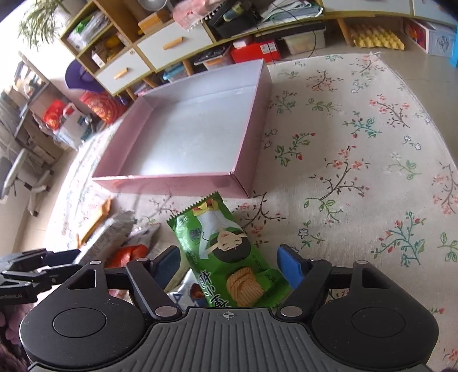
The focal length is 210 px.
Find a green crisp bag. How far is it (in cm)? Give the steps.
Location: (229, 267)
Opposite edges: (197, 278), (251, 244)
Size in the image = √((251 - 197)² + (278 - 244)²) = 64 px
True size ≈ 4.5 cm
Depth = focal length × true size / size in the image = 210 × 4.5 / 64 = 14.8 cm
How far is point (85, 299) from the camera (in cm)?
5.3
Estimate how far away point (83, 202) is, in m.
0.357
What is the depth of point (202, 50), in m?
0.867
